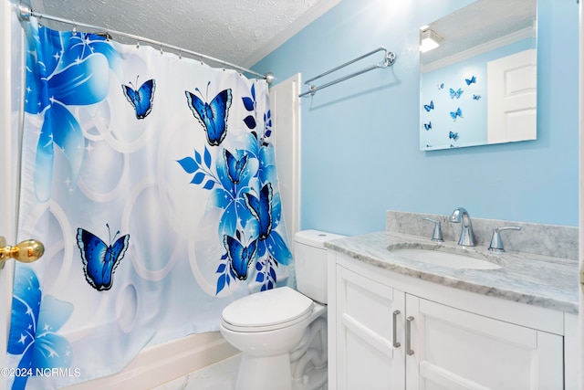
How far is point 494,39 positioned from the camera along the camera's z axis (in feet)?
3.20

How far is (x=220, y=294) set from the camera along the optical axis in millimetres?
1727

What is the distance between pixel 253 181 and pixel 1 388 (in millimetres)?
1492

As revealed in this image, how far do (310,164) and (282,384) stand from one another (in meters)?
1.27

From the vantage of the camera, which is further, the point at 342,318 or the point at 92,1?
the point at 92,1

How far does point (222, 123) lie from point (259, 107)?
36 cm

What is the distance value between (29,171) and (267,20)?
1.62 meters

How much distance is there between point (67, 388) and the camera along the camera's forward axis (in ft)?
4.12

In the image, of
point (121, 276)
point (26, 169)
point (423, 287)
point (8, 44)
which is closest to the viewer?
point (423, 287)

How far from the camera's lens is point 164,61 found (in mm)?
1593

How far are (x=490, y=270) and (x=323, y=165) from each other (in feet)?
3.67

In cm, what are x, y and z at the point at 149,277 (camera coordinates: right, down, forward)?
(-84, 48, 153)

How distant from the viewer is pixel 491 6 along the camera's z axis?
0.98 metres

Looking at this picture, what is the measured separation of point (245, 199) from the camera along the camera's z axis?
6.13 feet

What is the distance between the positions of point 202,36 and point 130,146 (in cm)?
107

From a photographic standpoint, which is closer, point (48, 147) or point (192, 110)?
point (48, 147)

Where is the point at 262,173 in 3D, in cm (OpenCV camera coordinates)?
(-23, -17, 200)

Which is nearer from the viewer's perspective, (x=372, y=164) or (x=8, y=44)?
(x=8, y=44)

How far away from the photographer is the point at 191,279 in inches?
64.7

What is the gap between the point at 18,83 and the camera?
1.11m

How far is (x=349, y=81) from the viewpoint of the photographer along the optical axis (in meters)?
1.50

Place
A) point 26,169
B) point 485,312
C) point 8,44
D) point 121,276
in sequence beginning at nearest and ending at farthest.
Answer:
point 485,312 → point 8,44 → point 26,169 → point 121,276

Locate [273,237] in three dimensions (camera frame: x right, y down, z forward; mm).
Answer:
(-142, 326, 1975)
